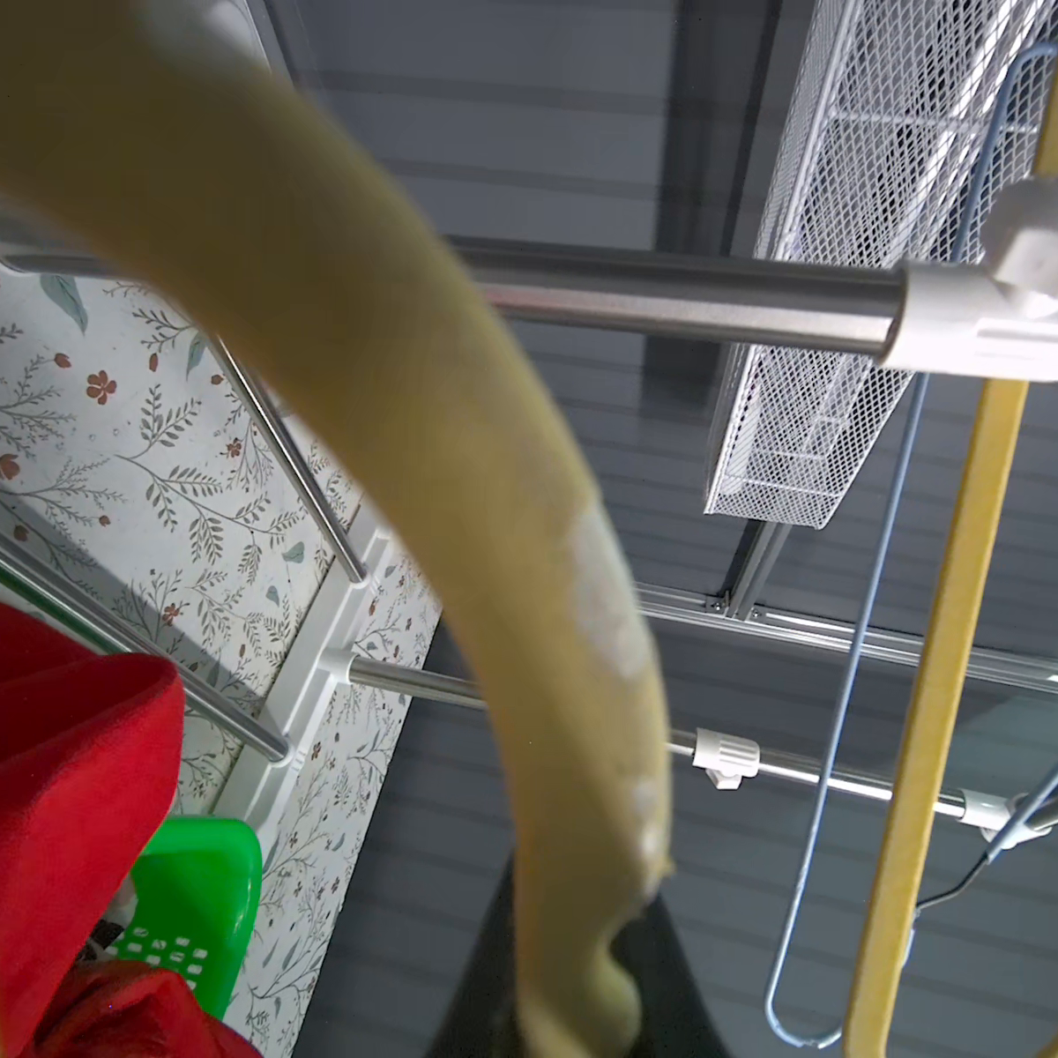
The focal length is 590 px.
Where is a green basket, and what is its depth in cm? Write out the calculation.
Pixel: (175, 931)
Endpoints: (136, 892), (252, 926)
Span in the image = √((252 - 136)² + (926 - 892)²) = 121 px
Actual span ≈ 6.6 cm
Distance = focal length · actual span / span in the image = 590 · 6.6 / 121 = 32.2 cm
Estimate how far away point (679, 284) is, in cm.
17.0
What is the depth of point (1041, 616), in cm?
75.9
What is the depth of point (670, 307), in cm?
17.2
